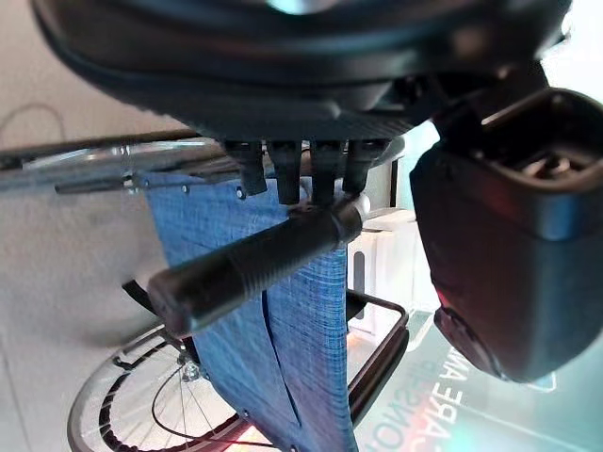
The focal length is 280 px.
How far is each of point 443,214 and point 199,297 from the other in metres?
0.097

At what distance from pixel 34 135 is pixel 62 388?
0.532 meters

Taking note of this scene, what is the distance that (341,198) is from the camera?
17.3 cm

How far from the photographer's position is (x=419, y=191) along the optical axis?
0.234 feet

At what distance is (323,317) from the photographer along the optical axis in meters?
0.274

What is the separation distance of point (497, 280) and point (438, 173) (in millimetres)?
26

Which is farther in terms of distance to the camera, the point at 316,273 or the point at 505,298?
the point at 316,273

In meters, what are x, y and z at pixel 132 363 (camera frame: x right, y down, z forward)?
(-0.469, 0.330, 0.732)

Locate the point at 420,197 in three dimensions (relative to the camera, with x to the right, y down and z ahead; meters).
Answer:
(0.027, -0.010, 0.072)

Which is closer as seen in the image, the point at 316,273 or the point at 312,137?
the point at 312,137

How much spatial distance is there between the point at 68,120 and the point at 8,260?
0.295 meters

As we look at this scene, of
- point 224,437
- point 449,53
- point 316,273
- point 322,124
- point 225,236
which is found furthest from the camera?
point 224,437

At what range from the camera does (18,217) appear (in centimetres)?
53.7

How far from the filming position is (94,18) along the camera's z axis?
0.128 ft

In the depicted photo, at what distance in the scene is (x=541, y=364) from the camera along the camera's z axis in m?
0.062

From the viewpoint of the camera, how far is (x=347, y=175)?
0.152 m

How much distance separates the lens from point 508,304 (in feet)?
0.198

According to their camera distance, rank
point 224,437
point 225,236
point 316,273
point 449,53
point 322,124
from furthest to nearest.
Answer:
point 224,437
point 225,236
point 316,273
point 322,124
point 449,53

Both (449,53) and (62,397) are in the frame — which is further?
(62,397)

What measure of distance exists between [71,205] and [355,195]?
2.249 feet

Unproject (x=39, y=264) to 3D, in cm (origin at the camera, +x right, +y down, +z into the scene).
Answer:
(-55.5, 5.8, 57.1)

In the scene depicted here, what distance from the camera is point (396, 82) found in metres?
0.051

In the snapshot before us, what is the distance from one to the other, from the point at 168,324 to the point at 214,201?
0.936ft
